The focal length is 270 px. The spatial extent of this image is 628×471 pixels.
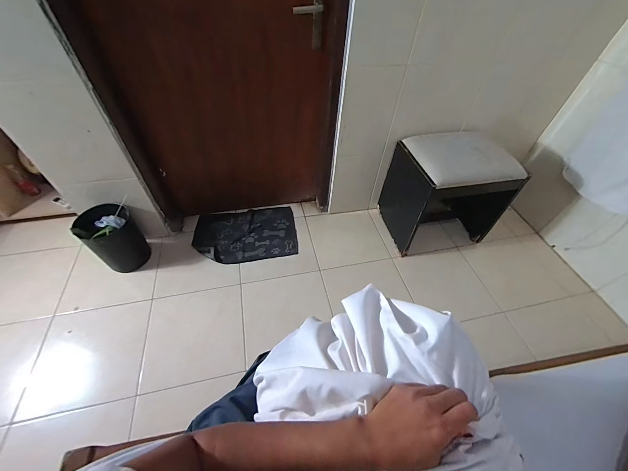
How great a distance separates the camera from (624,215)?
1235 mm

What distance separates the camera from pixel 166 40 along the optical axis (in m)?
1.081

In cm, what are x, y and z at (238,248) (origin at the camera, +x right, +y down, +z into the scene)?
(-41.6, 7.2, 149.2)

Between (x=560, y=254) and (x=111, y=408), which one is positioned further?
(x=560, y=254)

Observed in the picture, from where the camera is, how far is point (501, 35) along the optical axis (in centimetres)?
117.4

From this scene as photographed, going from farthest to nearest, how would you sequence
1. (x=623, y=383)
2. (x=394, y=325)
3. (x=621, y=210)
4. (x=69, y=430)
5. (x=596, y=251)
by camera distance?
(x=596, y=251) → (x=621, y=210) → (x=69, y=430) → (x=623, y=383) → (x=394, y=325)

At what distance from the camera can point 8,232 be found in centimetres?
142.5

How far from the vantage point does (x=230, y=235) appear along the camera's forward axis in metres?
1.544

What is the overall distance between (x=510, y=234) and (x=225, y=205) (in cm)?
173.6

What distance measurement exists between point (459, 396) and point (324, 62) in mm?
1258

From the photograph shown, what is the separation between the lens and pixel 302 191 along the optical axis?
5.621ft

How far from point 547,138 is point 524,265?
0.721m

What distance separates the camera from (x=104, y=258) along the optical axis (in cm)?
126.4

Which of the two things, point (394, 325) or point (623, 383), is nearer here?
point (394, 325)

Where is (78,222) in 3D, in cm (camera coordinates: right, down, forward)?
(-102.4, -5.6, 117.0)

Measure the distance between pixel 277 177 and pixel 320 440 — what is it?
4.905 ft

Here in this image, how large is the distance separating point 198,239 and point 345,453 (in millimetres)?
1430

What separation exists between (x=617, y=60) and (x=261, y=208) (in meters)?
1.837

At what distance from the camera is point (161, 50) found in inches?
43.28

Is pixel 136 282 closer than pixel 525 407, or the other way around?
pixel 525 407

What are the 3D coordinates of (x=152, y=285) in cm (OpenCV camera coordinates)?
(-79.6, 24.7, 132.8)

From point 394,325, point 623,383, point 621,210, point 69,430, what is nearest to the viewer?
point 394,325

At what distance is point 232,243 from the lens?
1.509m
